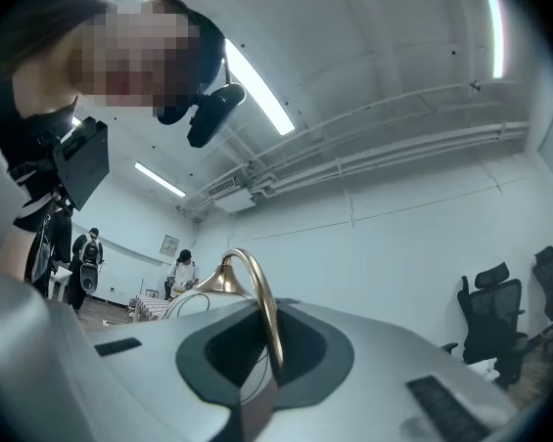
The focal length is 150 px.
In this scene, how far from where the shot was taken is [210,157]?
2535 mm

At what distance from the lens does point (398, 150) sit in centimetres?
141.6

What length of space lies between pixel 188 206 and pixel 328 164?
352.7cm

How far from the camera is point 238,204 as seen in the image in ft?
9.281

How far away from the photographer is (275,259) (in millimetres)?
2254

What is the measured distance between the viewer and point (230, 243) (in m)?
2.962

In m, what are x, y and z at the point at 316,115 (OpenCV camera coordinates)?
(0.609, -1.574, 1.906)

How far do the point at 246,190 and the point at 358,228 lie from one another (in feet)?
6.024

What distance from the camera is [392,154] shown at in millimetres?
1461

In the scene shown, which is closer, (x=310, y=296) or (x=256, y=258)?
(x=310, y=296)

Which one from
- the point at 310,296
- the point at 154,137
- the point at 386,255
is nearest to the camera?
the point at 386,255

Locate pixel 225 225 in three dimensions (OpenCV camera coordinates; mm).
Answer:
(-1188, 102, 3321)

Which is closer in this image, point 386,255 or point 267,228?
point 386,255

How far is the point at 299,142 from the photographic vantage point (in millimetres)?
2275

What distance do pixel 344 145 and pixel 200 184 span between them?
306.9 centimetres

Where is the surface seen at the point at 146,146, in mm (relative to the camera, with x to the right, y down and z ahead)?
(-2536, -1486, 2118)

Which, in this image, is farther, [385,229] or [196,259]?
[196,259]

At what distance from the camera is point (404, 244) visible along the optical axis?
1.372 meters

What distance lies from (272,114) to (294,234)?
163.8 centimetres

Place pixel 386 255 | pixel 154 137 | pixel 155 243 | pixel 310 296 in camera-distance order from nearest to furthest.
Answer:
1. pixel 386 255
2. pixel 310 296
3. pixel 154 137
4. pixel 155 243

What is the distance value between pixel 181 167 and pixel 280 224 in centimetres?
237.9

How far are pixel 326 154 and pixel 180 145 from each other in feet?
8.596

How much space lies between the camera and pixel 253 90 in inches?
44.44
